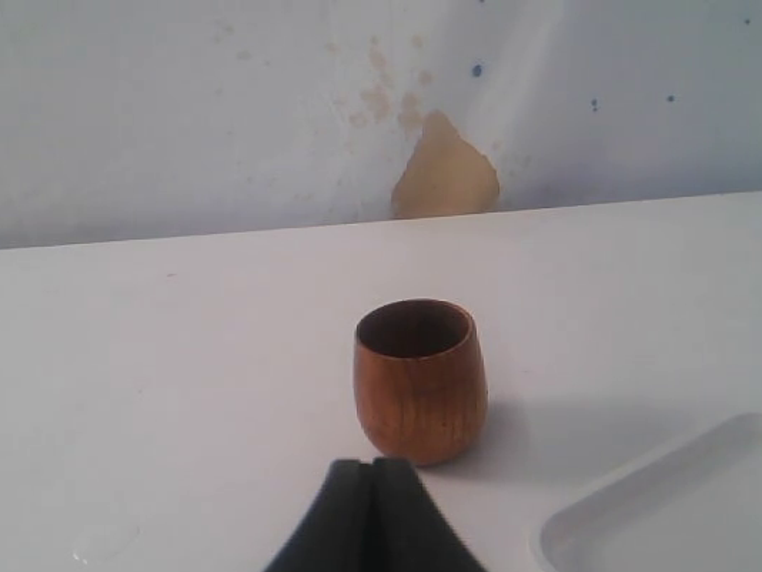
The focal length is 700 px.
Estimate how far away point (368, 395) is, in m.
0.379
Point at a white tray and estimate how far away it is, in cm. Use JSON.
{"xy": [685, 555], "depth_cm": 32.3}
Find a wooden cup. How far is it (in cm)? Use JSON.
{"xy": [420, 367], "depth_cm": 35.7}
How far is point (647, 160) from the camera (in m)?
0.682
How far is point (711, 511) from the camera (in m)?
0.343
